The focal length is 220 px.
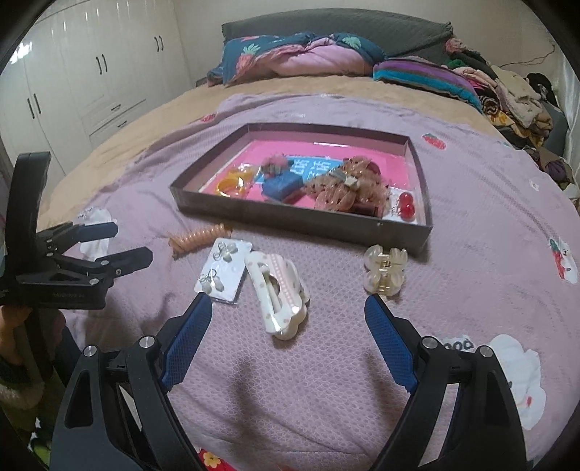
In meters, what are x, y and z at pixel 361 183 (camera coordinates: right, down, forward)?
(0.076, -0.056, 0.217)

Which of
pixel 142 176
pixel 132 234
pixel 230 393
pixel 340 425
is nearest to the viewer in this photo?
pixel 340 425

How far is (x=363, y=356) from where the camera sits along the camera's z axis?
143mm

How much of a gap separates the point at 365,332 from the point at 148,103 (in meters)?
2.735

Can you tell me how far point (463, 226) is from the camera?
0.682 ft

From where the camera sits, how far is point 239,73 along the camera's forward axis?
3.435 ft

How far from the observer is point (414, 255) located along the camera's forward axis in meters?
0.195

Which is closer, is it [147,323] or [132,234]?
[147,323]

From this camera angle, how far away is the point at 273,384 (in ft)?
0.447

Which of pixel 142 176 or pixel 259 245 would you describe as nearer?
pixel 259 245

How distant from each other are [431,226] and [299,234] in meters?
0.131

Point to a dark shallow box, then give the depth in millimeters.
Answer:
[301, 221], 215 millimeters

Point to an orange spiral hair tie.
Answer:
(198, 237)

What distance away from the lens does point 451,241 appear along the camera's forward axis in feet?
0.648

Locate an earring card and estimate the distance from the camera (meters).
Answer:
(225, 270), 0.199 meters

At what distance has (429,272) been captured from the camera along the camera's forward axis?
7.07 inches

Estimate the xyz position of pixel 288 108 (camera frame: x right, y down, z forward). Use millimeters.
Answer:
(2, -335, 507)

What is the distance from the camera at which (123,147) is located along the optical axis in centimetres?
63.8

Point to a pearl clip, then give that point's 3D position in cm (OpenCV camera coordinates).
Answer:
(384, 270), at (8.0, 2.7, 17.1)

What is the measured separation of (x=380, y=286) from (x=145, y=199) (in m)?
0.355

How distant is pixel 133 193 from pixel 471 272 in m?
0.513
